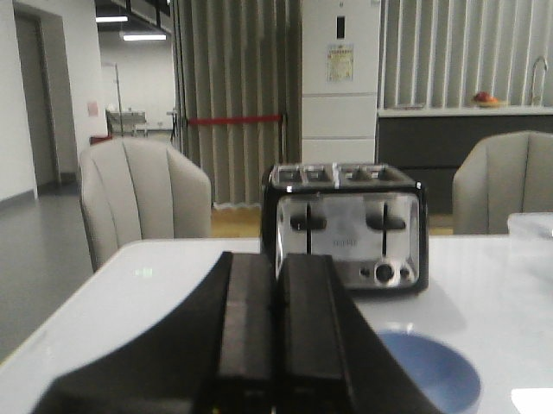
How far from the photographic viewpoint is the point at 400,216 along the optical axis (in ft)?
2.07

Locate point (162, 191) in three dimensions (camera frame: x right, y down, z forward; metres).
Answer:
(-0.437, 0.015, 1.610)

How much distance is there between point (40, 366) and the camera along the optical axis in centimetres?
49.5

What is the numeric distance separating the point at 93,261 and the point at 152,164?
1.322 feet

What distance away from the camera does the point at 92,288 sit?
0.70 meters

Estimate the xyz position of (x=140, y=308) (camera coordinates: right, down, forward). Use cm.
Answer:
(-20.3, 17.9, 63.2)

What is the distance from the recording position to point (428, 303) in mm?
641

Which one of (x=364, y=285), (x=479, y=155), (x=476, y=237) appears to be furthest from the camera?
(x=479, y=155)

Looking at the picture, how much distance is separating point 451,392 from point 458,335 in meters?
0.15

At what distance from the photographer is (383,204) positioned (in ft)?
2.06

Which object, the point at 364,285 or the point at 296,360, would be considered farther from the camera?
the point at 364,285

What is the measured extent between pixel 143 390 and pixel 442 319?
0.61m

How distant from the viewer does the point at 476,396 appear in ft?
1.20

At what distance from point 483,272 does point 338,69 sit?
2.68m

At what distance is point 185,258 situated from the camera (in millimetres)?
834

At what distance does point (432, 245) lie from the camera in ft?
2.88

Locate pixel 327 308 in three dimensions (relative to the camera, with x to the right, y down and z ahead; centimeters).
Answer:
(1.1, 2.6, 9.1)

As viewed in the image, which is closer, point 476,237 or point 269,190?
point 269,190

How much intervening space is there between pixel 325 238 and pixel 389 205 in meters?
0.11

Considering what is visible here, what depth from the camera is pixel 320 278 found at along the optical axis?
103 mm

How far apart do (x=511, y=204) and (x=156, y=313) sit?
1.46 meters

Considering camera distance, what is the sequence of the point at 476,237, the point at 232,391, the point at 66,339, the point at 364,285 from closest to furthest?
1. the point at 232,391
2. the point at 66,339
3. the point at 364,285
4. the point at 476,237

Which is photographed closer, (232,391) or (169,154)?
(232,391)
